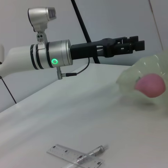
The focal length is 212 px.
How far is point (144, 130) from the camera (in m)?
0.40
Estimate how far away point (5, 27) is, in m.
0.80
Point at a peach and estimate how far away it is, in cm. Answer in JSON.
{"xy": [149, 85], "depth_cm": 44.4}
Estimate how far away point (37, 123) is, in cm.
61.0
